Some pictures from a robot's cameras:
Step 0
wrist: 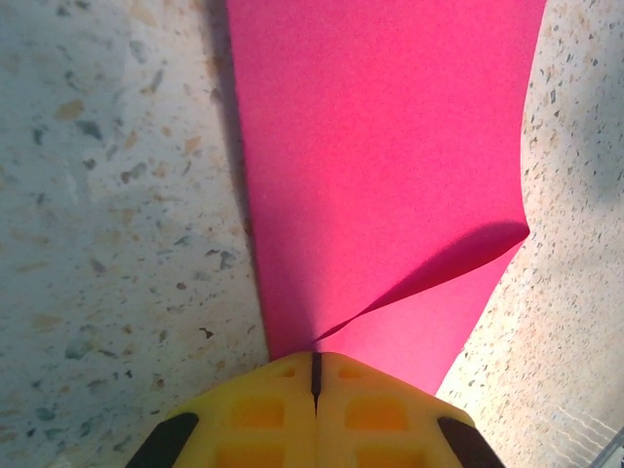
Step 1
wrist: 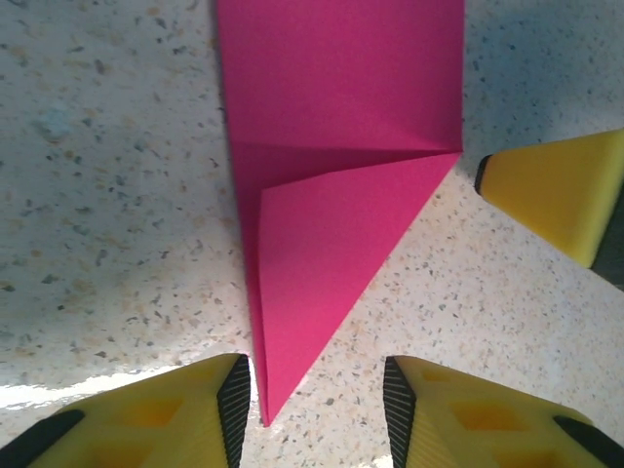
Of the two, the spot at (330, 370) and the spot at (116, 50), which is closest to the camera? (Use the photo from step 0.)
the spot at (116, 50)
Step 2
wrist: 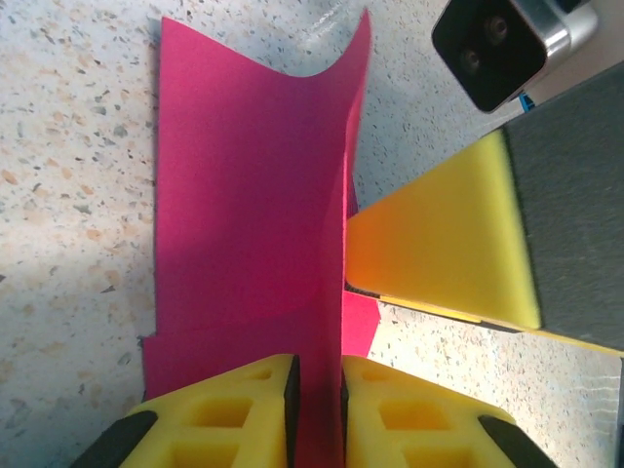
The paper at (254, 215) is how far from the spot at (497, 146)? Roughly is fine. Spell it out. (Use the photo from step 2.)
eighty-one millimetres
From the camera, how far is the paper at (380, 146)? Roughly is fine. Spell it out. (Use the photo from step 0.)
eighty-five millimetres
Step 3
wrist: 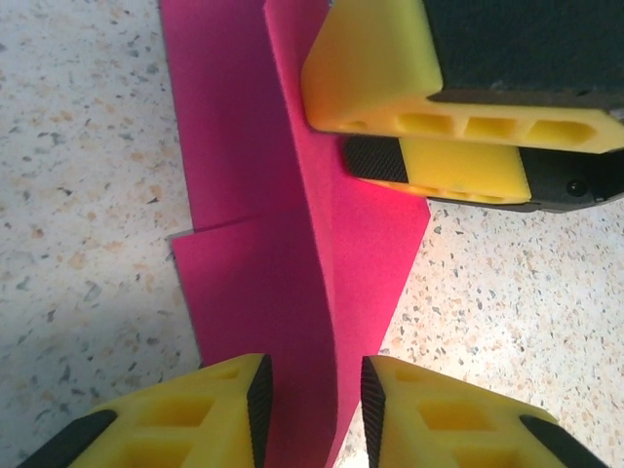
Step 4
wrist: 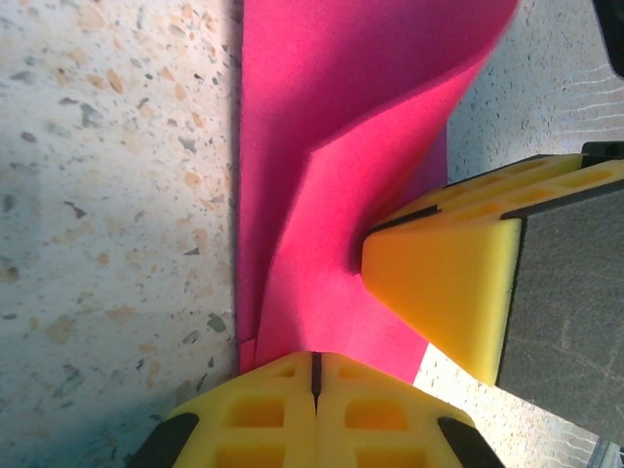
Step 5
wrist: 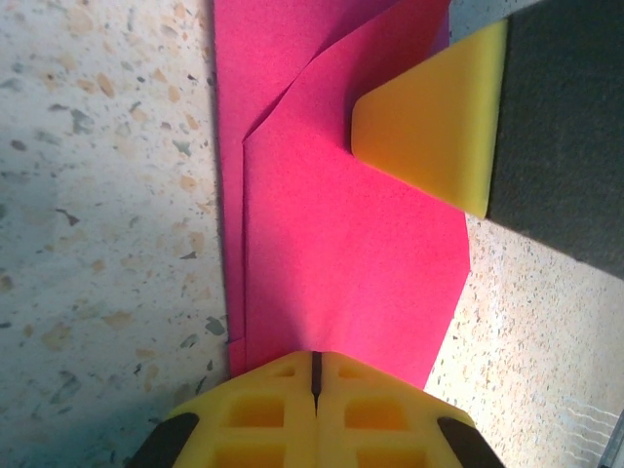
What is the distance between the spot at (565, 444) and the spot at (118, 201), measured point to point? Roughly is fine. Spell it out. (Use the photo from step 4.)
four hundred two millimetres
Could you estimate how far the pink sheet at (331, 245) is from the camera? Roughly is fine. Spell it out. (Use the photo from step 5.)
ninety-six millimetres
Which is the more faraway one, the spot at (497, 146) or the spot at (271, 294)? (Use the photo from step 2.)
the spot at (271, 294)
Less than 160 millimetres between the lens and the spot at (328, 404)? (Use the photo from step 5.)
yep
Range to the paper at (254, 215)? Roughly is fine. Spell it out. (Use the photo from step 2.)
one hundred twenty-eight millimetres
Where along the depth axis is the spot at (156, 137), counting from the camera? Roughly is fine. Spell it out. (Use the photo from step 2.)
one hundred twelve millimetres
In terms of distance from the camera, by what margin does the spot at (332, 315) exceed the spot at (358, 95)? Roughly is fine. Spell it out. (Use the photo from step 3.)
thirty-nine millimetres
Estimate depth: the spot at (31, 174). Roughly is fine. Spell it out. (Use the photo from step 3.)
ninety-seven millimetres
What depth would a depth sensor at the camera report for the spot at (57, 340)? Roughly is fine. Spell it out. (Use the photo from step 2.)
eighty-one millimetres
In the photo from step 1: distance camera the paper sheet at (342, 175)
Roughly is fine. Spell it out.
one hundred forty-two millimetres
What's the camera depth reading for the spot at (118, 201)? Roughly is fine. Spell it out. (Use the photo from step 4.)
sixty-four millimetres
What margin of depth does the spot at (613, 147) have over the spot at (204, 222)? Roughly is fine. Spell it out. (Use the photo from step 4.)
forty-five millimetres
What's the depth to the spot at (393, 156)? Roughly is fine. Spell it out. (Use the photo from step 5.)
eighty-four millimetres
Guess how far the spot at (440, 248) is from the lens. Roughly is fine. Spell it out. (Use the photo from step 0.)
one hundred eleven millimetres
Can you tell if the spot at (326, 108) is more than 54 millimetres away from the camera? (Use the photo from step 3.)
yep
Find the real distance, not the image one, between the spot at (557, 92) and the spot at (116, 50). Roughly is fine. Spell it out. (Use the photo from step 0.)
one hundred thirty-three millimetres
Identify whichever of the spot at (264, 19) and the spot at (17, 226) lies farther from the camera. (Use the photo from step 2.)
the spot at (264, 19)
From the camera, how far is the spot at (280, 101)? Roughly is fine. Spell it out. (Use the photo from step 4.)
eighty-four millimetres
